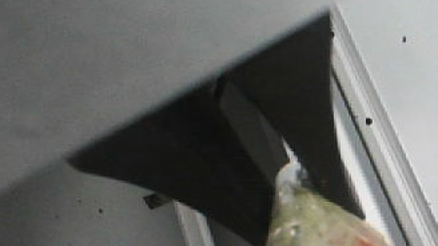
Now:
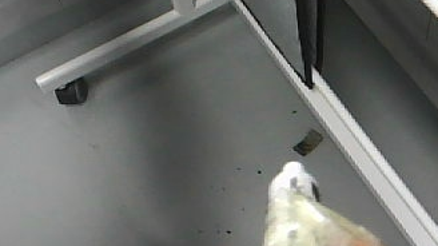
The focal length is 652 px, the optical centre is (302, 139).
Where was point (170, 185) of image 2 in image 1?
[0, 195]
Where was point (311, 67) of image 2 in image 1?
hidden
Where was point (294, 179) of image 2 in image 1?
moved
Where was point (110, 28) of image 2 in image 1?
out of view
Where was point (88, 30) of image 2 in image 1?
out of view
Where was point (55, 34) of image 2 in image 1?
out of view
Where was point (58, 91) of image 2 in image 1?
out of view
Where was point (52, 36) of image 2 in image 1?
out of view
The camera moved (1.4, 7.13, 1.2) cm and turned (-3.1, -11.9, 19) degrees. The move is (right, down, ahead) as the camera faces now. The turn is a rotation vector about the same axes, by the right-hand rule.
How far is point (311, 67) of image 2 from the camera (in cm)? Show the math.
Match in image 1: hidden, so can't triangulate
Estimated depth ~ 67.2 cm
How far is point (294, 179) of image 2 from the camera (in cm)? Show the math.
Match in image 1: it moved, so can't triangulate
Estimated depth ~ 15.4 cm
